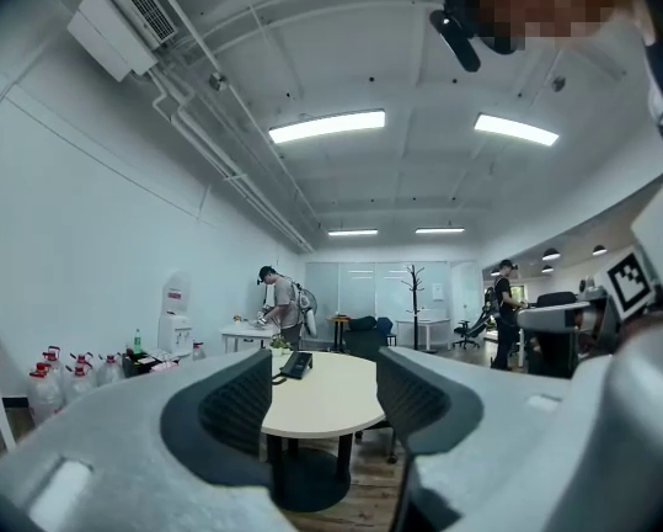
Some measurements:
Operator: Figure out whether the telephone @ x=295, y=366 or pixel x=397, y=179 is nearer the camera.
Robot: The telephone @ x=295, y=366.
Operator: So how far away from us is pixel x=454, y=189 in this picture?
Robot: 12.3 feet.
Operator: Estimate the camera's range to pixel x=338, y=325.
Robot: 15.1 feet.
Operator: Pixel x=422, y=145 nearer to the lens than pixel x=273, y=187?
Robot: Yep.
